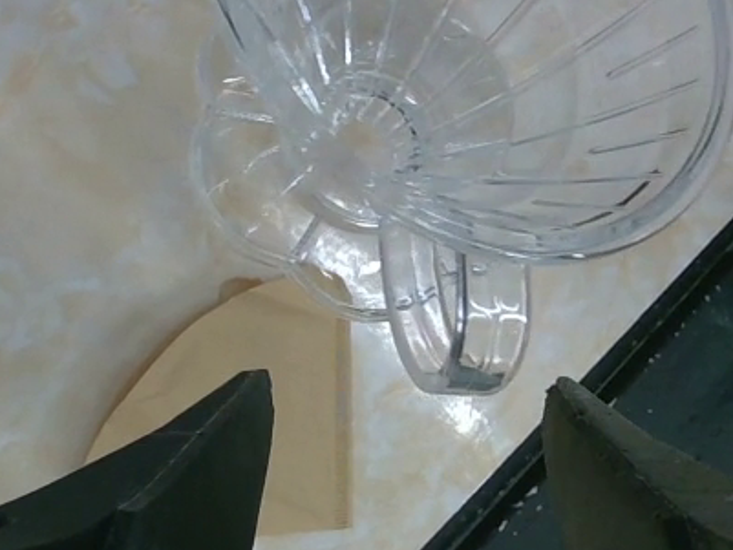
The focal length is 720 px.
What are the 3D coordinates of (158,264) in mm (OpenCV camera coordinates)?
(-84, -4, 295)

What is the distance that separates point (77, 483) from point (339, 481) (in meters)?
0.232

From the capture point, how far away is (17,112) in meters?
0.281

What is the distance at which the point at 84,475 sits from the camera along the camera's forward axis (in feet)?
0.305

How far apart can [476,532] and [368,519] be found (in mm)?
57

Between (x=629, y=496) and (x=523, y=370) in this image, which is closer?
(x=629, y=496)

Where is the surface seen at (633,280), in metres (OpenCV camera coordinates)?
(0.146, 0.003, 0.383)

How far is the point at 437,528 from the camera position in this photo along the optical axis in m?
0.329

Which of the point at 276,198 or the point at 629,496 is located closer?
the point at 629,496

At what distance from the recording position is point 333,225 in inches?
12.60

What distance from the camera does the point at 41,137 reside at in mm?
284

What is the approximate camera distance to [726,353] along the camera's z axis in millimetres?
397

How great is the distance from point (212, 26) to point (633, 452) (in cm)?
27.1

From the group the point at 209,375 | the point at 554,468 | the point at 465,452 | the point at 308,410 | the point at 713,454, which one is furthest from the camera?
the point at 713,454

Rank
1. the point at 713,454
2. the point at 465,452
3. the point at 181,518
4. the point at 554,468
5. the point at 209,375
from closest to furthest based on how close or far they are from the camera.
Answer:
1. the point at 181,518
2. the point at 554,468
3. the point at 209,375
4. the point at 465,452
5. the point at 713,454

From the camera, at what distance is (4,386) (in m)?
0.270

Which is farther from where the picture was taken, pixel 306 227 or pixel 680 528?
pixel 306 227

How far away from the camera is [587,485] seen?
108 mm

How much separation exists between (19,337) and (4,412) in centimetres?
2.8

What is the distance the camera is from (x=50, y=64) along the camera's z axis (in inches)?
11.31

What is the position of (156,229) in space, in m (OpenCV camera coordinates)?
(-0.085, -0.018, 0.296)

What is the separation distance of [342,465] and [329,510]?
0.80 inches

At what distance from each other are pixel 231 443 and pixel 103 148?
208mm
